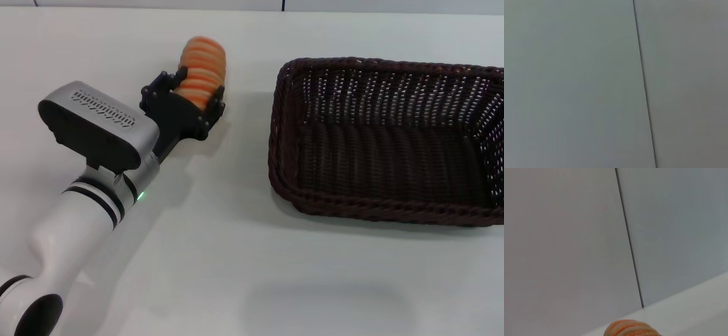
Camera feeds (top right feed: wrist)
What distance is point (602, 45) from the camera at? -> 62.8 cm
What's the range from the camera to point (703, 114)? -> 72.1 cm
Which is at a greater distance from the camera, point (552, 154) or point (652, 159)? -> point (652, 159)
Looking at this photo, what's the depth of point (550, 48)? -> 58.3 cm
